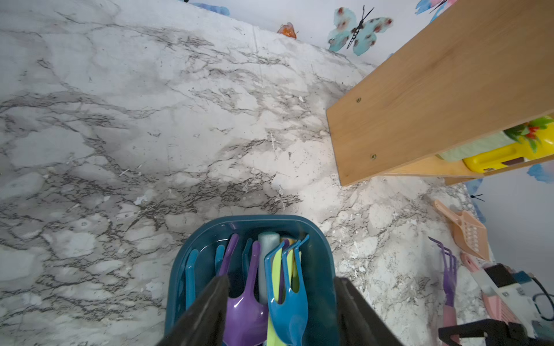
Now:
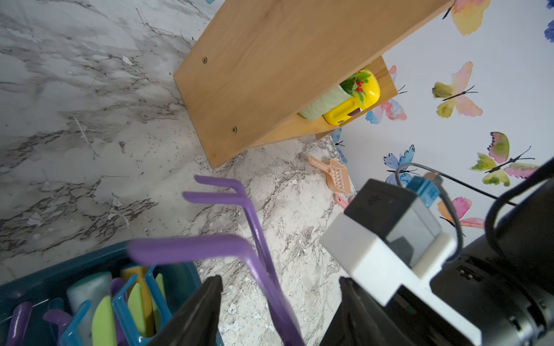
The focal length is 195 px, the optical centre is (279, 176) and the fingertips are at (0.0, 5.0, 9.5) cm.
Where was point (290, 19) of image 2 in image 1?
[460, 68]
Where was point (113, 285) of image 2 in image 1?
[284, 242]
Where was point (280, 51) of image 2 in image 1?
[442, 94]
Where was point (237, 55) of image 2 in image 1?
[392, 97]
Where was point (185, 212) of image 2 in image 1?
[317, 214]
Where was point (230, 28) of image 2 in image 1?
[390, 76]
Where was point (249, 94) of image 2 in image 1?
[396, 129]
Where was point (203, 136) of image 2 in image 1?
[340, 158]
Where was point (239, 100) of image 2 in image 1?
[385, 132]
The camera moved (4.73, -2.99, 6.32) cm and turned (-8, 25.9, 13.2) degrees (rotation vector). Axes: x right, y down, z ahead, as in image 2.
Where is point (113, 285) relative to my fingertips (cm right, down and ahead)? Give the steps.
In image 1: (284, 242)
Lens distortion: small
Without the rotation = (284, 242) rotated by (8, -25.9, -13.2) degrees = (206, 224)
Parallax in x = 206 - 113 = 93 px
Pixels from centre = 206 - 279 = -73 px
Depth = (focal length * move right - pixels from centre * move ahead) / parallax = (195 * 4.73 - (-73) * 6.32) / 93 = (922.35 - (-461.36)) / 93 = 1383.71 / 93 = 14.9 cm
Right of the camera: about -12.8 cm
Down from the camera: about 7.9 cm
Offset = (right, down, depth) - fingertips = (-12.8, 7.9, 14.9) - (0.0, 5.0, 9.5) = (-12.8, 2.9, 5.4) cm
Would the fingertips close on that exact spot? no
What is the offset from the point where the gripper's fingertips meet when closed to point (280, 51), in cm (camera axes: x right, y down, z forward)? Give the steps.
In image 1: (442, 94)
Lens distortion: small
Without the rotation = (442, 94) rotated by (8, -25.9, -13.2) degrees = (313, 59)
Parallax in x = 313 - 280 = 33 px
Pixels from centre = 313 - 279 = 34 px
Depth = (focal length * move right - pixels from centre * move ahead) / parallax = (195 * 4.73 - 34 * 6.32) / 33 = (922.35 - 214.88) / 33 = 707.47 / 33 = 21.4 cm
Right of the camera: about 0.1 cm
Down from the camera: about -12.9 cm
Offset = (right, down, depth) - fingertips = (0.1, -12.9, 21.4) - (0.0, 5.0, 9.5) = (0.1, -17.9, 11.9) cm
Would the fingertips close on that exact spot? no
